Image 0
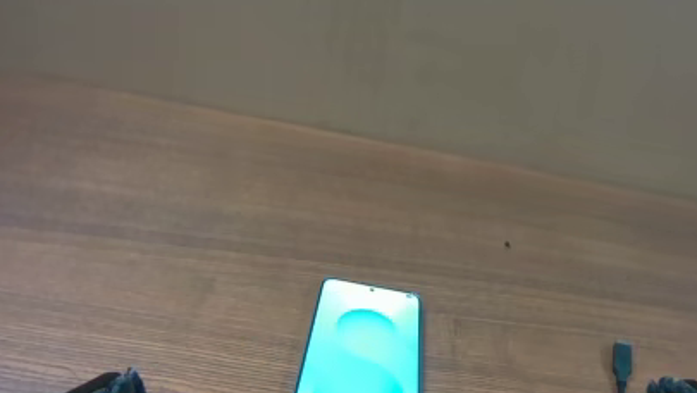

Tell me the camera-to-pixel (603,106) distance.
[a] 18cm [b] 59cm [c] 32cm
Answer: b
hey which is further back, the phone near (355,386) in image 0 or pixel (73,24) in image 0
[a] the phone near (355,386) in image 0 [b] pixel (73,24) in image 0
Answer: b
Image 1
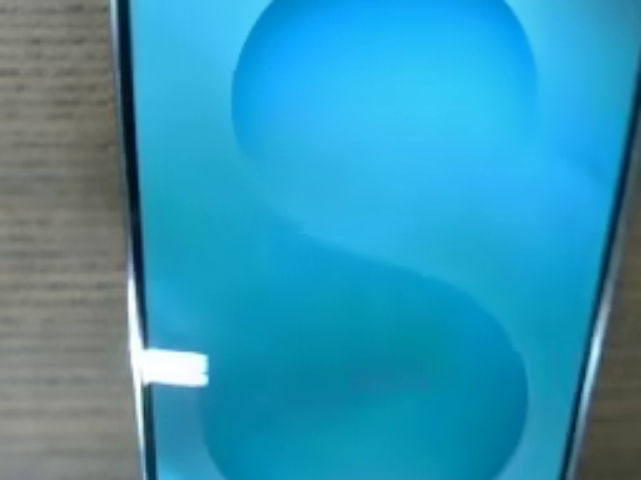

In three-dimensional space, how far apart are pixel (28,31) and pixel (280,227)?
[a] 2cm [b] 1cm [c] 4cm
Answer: c
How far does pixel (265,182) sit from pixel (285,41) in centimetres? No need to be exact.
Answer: 2cm
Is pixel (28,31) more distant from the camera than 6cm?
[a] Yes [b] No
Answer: a
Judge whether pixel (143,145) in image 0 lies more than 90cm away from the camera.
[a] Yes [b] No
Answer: b
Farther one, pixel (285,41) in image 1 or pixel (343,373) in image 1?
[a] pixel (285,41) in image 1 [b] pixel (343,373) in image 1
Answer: b
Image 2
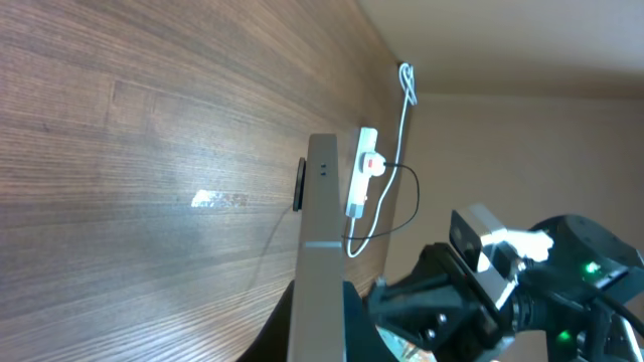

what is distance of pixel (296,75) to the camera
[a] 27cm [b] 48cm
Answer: b
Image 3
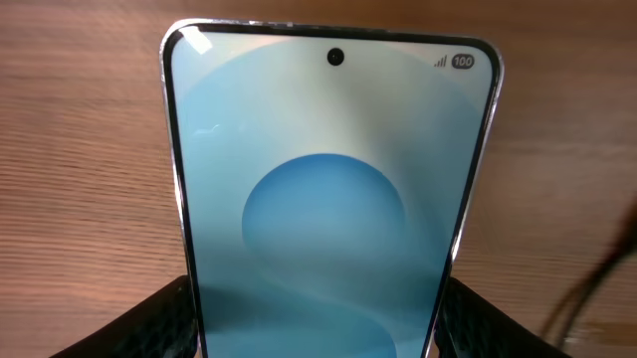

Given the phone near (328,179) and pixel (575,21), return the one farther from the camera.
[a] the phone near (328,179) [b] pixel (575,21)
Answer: b
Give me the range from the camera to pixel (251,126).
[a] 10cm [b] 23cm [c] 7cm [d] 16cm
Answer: c
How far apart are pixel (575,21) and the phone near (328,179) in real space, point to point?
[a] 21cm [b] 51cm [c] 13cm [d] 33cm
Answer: c
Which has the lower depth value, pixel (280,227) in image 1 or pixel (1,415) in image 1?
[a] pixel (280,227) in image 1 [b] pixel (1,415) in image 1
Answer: a
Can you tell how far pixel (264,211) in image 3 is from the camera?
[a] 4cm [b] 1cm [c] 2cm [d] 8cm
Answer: d
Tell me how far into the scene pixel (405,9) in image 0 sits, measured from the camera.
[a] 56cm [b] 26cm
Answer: a
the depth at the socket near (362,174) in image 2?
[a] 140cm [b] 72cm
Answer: b
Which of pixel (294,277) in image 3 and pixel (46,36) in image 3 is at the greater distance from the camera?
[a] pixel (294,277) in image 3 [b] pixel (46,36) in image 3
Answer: b
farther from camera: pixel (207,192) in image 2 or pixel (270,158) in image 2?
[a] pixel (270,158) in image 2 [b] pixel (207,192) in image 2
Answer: a
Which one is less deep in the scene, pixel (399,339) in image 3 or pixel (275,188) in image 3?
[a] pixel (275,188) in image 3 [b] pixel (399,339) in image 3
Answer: a
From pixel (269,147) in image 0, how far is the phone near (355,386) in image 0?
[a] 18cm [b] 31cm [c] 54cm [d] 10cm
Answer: b
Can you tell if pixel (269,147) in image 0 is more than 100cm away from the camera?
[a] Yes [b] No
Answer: b
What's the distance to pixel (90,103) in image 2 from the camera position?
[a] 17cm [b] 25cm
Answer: b
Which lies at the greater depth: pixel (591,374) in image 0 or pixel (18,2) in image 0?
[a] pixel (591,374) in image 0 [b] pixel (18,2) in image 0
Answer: b
